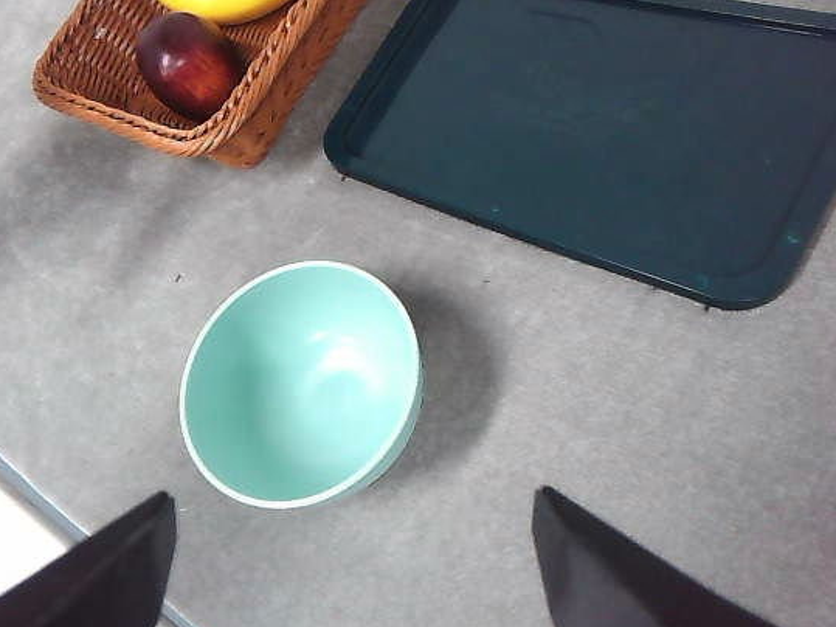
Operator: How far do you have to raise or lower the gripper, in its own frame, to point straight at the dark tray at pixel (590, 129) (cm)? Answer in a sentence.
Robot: In the tool frame, the vertical correction needed to align with the dark tray at pixel (590, 129) is 4.3 cm up.
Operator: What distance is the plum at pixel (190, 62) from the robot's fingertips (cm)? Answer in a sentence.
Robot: From the end effector fingertips to the plum at pixel (190, 62) it is 38.4 cm.
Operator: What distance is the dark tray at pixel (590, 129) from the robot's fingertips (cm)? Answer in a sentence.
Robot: From the end effector fingertips to the dark tray at pixel (590, 129) it is 31.5 cm.
